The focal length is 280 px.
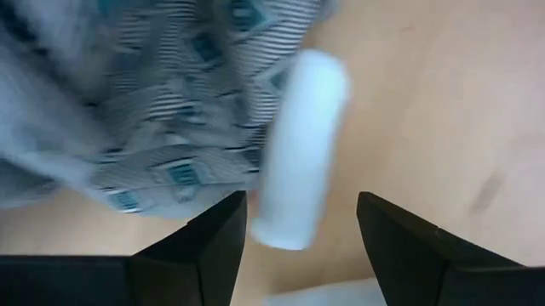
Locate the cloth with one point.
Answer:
[146, 102]

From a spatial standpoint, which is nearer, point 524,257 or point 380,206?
point 380,206

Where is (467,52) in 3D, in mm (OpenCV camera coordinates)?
(104, -56, 147)

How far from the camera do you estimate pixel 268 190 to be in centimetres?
13.5

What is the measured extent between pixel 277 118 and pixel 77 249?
5.38 inches

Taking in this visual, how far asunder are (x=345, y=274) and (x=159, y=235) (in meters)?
0.104

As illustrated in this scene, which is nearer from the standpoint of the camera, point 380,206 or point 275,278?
point 380,206

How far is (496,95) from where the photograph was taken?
145mm

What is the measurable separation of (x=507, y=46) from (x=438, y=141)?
63 millimetres

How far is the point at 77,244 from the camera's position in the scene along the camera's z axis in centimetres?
15.5

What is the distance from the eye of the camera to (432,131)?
0.147 metres

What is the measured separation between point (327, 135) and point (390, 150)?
0.041 meters

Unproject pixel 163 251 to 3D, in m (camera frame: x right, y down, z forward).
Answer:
(-0.025, 0.021, 0.061)

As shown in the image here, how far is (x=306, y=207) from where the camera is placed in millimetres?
135

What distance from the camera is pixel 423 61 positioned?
0.485ft

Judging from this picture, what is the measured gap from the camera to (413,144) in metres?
0.147

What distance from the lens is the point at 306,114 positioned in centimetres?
12.7
